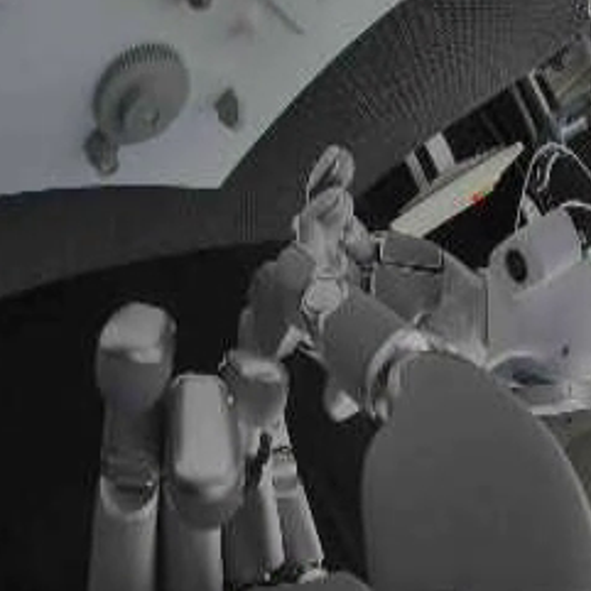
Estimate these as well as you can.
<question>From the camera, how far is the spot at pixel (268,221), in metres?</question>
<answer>Roughly 0.57 m from the viewpoint.</answer>
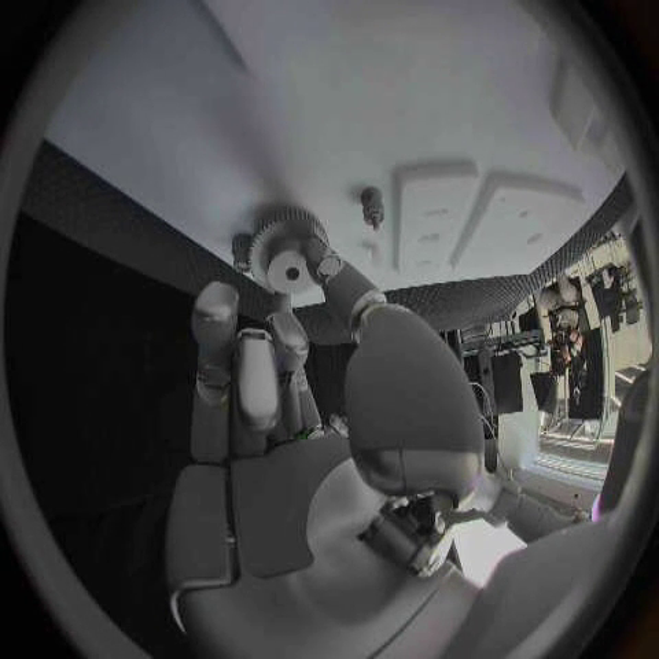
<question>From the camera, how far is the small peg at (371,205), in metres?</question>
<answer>Roughly 0.10 m from the viewpoint.</answer>
